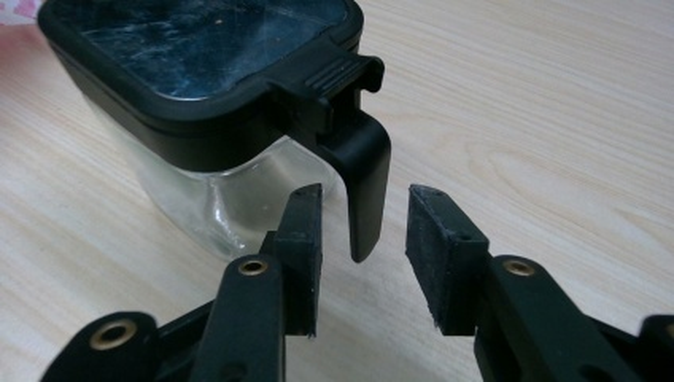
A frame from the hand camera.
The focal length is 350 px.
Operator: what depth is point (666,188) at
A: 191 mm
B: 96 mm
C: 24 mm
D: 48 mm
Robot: A
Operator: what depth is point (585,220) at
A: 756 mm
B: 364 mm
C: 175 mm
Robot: C
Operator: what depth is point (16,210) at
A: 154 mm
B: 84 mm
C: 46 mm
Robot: A
